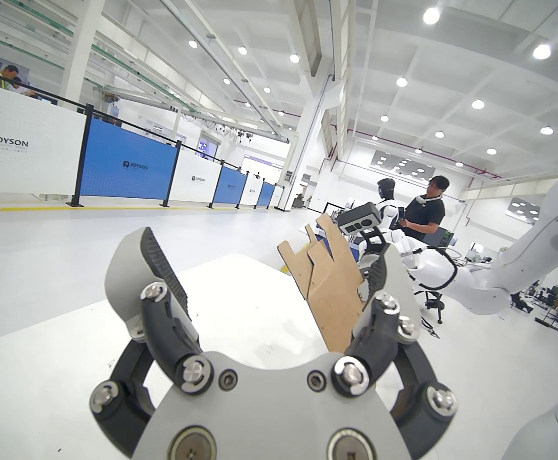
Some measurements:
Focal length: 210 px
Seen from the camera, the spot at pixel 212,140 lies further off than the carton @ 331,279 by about 20.5 ft.
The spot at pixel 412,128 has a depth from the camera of 18.1 ft.
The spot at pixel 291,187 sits 20.4 ft from the camera.
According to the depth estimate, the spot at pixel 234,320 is 1.5 ft from the camera.
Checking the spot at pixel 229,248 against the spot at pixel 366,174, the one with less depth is the spot at pixel 229,248.
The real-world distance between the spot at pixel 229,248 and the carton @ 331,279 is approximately 8.9 ft.
